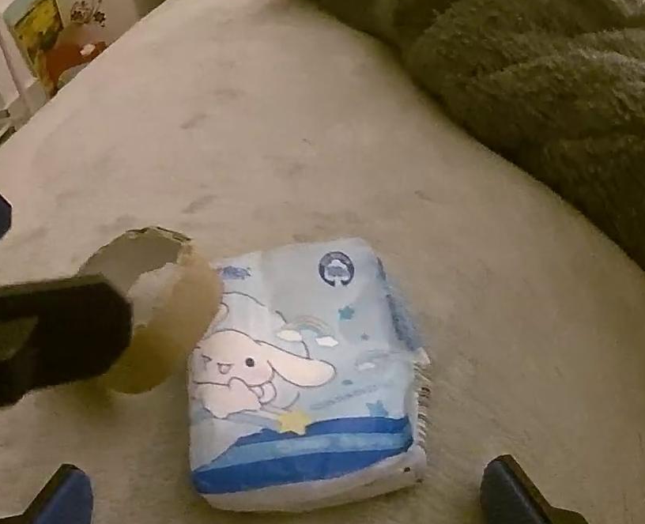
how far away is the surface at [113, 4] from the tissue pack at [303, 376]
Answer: 1692 millimeters
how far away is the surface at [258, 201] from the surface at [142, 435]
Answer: 104 millimeters
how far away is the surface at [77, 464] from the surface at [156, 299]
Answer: 53 millimeters
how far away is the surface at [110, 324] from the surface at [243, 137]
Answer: 171 millimeters
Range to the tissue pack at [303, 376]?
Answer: 115 millimeters
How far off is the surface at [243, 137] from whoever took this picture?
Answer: 232 millimeters
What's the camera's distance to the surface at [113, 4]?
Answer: 1364 millimeters
